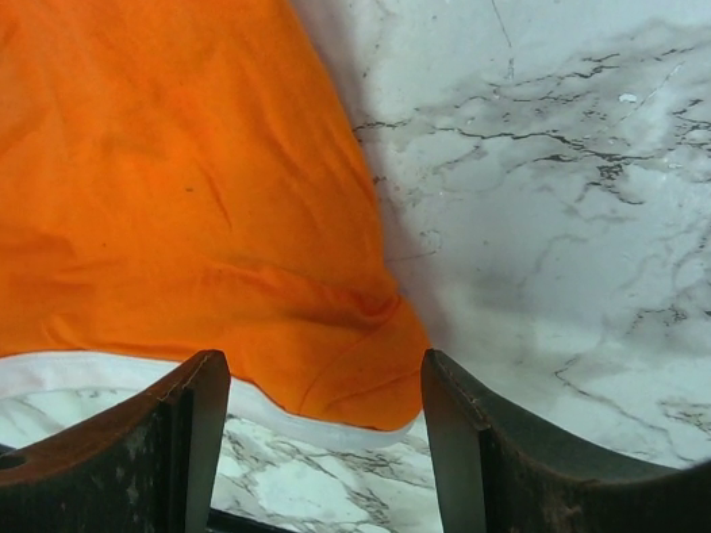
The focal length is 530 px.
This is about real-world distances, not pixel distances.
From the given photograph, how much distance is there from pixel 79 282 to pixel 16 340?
0.05 metres

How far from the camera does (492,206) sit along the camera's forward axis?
0.504 feet

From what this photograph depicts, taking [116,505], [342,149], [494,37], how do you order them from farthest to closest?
[342,149] → [494,37] → [116,505]

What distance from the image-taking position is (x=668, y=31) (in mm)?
123

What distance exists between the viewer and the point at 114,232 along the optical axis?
19.2cm

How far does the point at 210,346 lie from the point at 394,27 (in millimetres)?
124

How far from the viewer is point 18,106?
0.19 metres

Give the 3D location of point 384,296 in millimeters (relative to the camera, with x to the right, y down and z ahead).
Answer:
(9, 10, 170)

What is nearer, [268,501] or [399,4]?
[399,4]

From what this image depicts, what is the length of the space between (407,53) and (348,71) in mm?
18

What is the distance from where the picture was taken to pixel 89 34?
15.9 cm

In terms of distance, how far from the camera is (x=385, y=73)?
148mm

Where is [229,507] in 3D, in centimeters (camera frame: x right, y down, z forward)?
(-6.6, 12.7, 26.9)

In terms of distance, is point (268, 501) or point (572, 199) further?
point (268, 501)

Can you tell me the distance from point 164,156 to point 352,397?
0.10 meters

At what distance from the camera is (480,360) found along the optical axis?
0.18 m

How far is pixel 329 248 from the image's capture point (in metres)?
0.16

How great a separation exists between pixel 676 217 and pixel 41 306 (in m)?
0.23

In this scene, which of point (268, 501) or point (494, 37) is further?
point (268, 501)

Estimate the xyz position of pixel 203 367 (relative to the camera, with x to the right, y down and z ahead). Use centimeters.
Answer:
(-3.6, 2.4, 12.3)

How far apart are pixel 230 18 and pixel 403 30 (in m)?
0.05

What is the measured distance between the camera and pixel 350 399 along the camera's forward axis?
0.573ft

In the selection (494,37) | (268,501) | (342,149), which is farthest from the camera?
(268,501)
